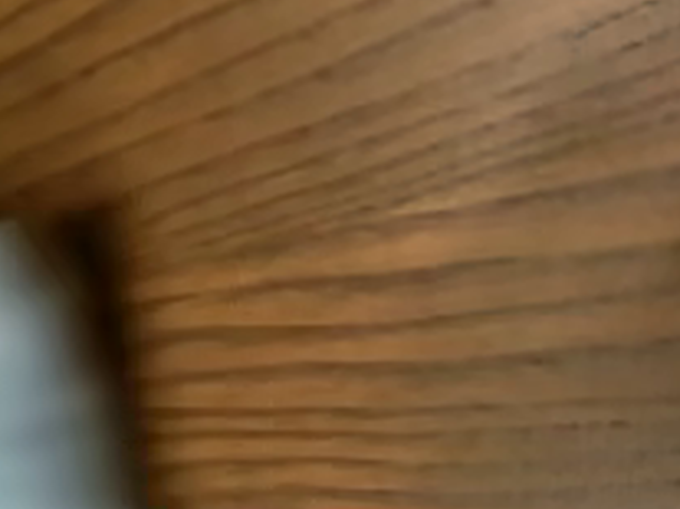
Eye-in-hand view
| pixel <346, 41> observed depth | 19.5 cm |
| depth to pixel <675, 34> | 17.5 cm |
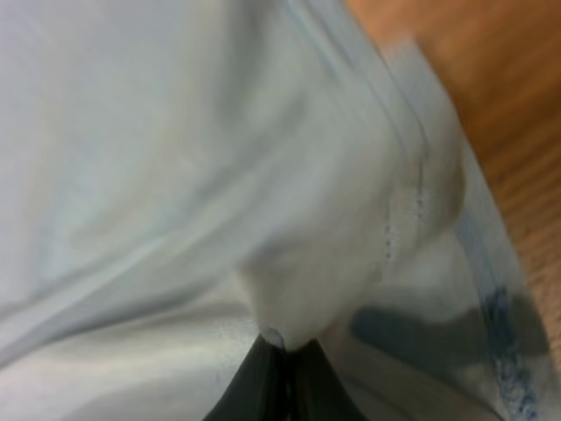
| pixel <274, 218> observed depth | 13.8 cm |
| depth to pixel <380, 310> | 13.4 cm |
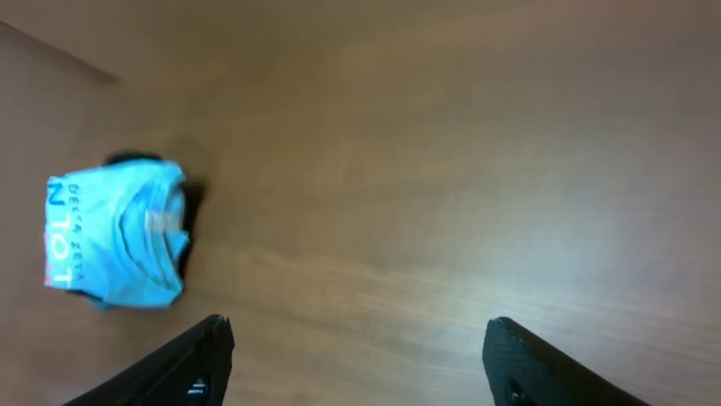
| pixel <80, 151> observed depth | 89.9 cm |
| depth to pixel <389, 70> | 53.4 cm |
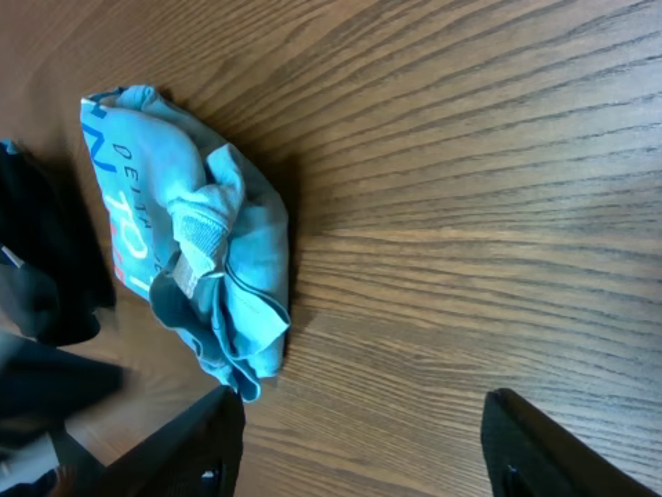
| pixel <646, 423> observed depth | 17.5 cm |
| depth to pixel <462, 291> | 22.2 cm |
